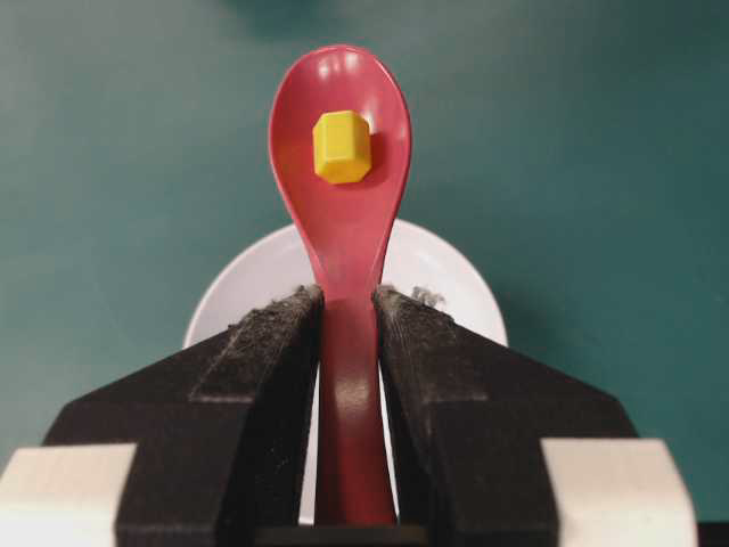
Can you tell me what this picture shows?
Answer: A black gripper holds a red spoon with a small yellow block in it, above a round white dish on a teal-green surface.
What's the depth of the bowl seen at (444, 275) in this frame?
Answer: 382 millimeters
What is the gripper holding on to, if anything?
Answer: A red spoon
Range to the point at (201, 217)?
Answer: 491 millimeters
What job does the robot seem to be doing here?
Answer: Carrying a yellow block with a spoon
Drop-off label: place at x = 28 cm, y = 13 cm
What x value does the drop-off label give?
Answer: 28 cm
